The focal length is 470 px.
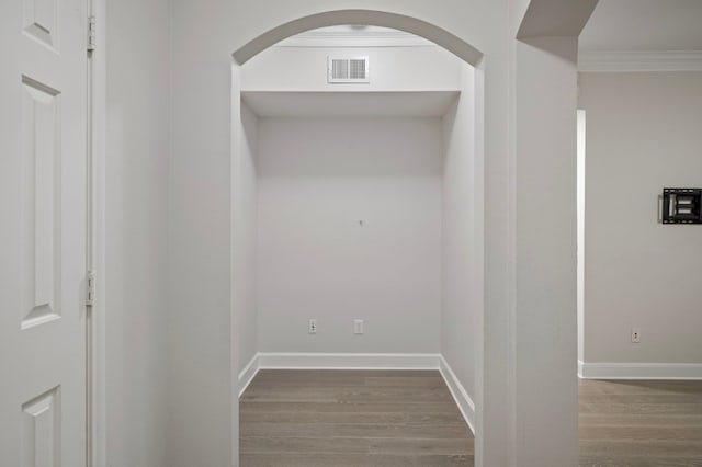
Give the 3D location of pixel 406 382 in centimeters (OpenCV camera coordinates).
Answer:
(47, 126, 402)

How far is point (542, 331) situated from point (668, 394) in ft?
8.12

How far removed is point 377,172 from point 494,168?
92.0 inches

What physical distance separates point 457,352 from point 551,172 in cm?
196

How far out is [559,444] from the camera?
2.05 metres

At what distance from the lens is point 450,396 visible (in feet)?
12.1

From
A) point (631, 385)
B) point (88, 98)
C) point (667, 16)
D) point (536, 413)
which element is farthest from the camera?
point (631, 385)

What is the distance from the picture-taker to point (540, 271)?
2.06 m

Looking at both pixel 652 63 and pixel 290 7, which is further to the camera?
pixel 652 63

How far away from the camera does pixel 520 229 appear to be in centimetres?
206

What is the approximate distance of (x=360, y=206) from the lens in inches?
175

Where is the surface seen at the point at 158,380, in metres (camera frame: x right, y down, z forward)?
(-0.84, 0.64, 2.07)

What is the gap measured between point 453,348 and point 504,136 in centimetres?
215

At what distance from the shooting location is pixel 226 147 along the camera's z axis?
7.13 ft

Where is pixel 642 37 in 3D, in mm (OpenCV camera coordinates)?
(2231, -1500, 3633)

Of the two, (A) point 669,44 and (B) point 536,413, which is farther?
(A) point 669,44

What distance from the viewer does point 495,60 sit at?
2.15 metres

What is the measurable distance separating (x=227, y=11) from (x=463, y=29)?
1.08m

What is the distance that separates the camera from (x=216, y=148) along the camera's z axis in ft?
7.13

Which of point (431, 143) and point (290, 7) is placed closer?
point (290, 7)

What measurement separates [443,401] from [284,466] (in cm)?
144

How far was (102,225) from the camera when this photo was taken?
1620 millimetres

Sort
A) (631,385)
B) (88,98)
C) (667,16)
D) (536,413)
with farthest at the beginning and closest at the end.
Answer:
(631,385) → (667,16) → (536,413) → (88,98)
